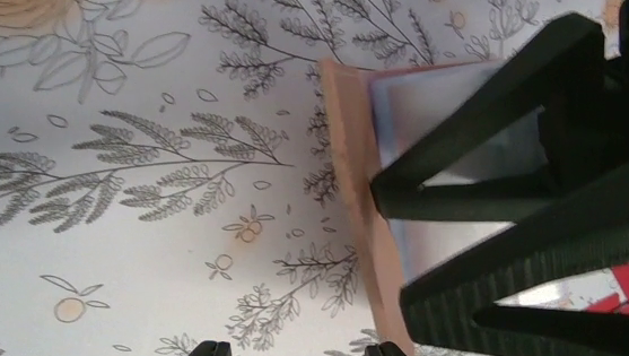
is the spot at pixel column 314, row 14 behind the spot at pixel column 382, row 314 depth-wise
True or false? True.
Guess how far the spot at pixel column 10, row 281 is from the lens. Round it. Relative to the camera, the spot at pixel column 10, row 281 sits at a depth of 5 inches.
What's the distance to the spot at pixel column 247, row 202 from the camera position? Round it. From the lens, the spot at pixel column 247, row 202 is about 7 inches away.
Tell me the distance from the viewpoint to the spot at pixel column 466, row 158. Round it. From the viewpoint of this photo, the spot at pixel column 466, row 158 is 6 inches away.
